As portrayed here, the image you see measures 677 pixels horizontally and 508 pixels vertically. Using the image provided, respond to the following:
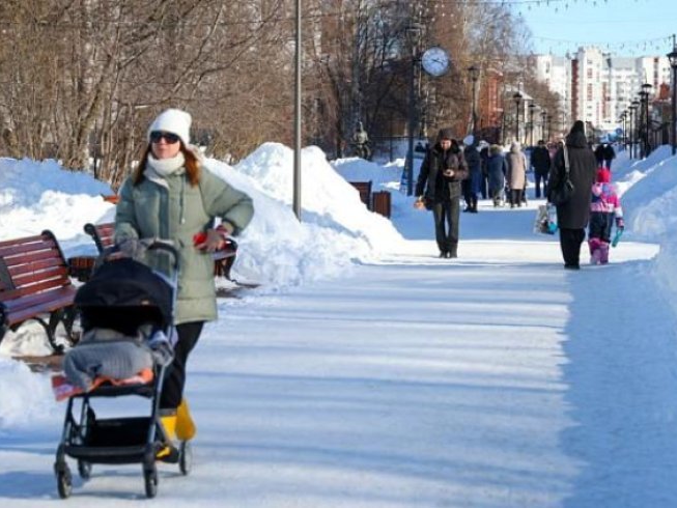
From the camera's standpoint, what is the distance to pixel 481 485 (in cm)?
610

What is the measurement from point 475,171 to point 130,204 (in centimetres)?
2735

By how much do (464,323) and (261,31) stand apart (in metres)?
25.1

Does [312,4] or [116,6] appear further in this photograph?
[312,4]

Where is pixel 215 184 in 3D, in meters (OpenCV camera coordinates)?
(-0.60, -0.34, 6.54)

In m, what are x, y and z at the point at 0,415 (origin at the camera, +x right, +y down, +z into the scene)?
(-1.89, 0.90, 7.53)

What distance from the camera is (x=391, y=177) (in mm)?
50123

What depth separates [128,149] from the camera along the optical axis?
109 feet

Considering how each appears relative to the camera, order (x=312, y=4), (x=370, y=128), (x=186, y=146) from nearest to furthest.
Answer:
1. (x=186, y=146)
2. (x=312, y=4)
3. (x=370, y=128)

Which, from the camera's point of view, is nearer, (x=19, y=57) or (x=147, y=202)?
(x=147, y=202)

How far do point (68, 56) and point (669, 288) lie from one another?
65.7 feet

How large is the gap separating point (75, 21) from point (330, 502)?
25.8 m

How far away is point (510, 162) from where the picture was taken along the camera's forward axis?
114 ft

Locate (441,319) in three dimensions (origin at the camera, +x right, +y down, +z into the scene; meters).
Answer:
(0.91, 0.58, 11.87)

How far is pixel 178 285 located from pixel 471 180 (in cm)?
2512

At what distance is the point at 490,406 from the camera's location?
26.1ft

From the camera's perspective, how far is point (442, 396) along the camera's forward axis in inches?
325

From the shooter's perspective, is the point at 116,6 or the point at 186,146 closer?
the point at 186,146

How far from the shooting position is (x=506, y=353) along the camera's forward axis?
9.99 metres

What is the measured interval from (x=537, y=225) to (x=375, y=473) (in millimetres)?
18182

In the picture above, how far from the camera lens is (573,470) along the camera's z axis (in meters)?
6.39

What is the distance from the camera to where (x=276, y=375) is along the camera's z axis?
354 inches

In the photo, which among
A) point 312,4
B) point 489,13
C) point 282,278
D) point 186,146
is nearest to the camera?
point 186,146
